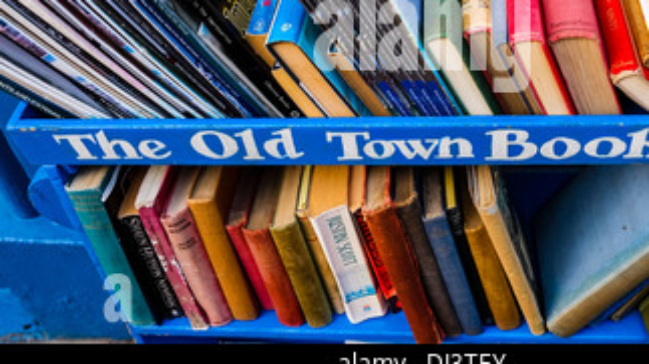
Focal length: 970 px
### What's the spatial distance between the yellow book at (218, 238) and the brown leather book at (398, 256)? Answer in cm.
15.0 centimetres

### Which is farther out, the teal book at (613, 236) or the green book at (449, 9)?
the teal book

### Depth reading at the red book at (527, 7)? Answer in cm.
71.5 centimetres

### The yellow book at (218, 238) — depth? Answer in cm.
79.9 centimetres

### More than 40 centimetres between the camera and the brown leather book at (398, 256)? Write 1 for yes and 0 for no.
1

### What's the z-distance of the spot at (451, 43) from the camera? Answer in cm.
69.5 centimetres

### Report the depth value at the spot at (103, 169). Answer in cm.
77.8 centimetres

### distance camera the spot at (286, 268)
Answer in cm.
81.8 centimetres

